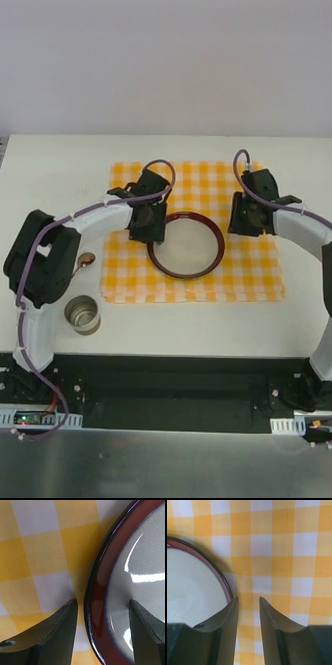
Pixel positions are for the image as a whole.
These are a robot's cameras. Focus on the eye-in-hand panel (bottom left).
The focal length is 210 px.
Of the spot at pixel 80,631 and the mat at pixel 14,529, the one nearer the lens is the mat at pixel 14,529.
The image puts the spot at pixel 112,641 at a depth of 154 millimeters.
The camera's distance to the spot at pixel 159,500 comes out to 113 millimeters.
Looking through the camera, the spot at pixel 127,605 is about 143 millimeters away.
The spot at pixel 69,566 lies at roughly 138 millimeters from the camera.
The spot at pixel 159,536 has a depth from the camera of 123 millimeters.
